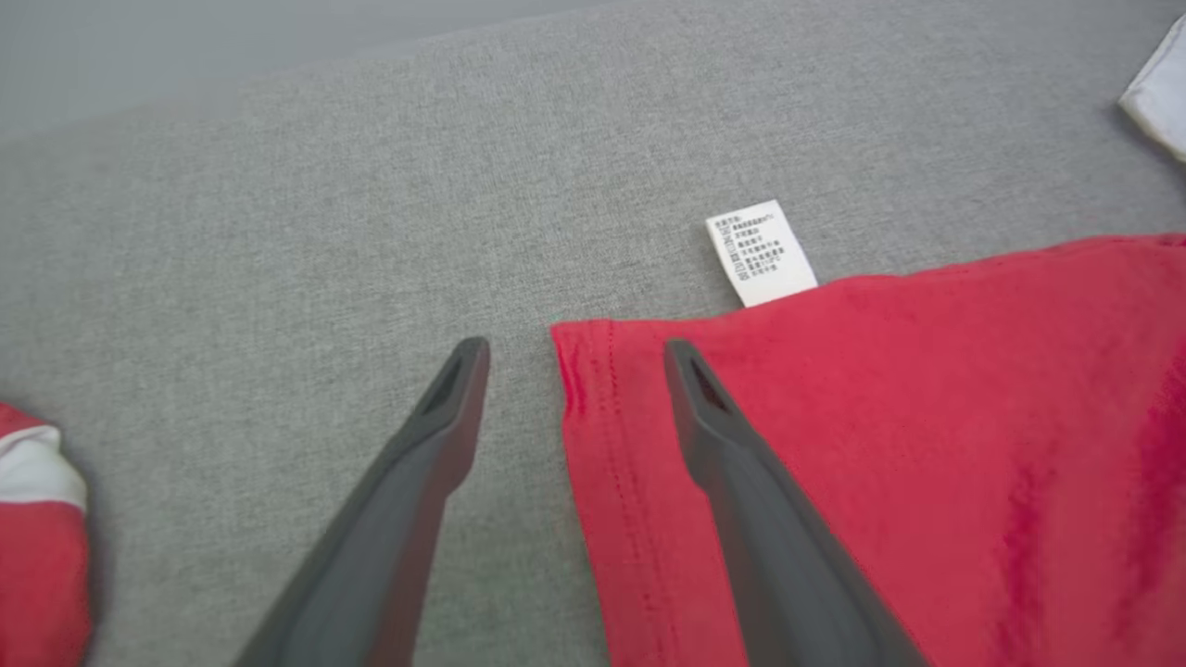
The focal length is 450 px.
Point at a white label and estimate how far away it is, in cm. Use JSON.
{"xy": [763, 253], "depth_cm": 14.6}
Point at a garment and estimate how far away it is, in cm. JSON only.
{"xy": [926, 446], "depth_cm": 13.0}
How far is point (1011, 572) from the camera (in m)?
0.12
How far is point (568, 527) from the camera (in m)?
0.12
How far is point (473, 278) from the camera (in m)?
0.15
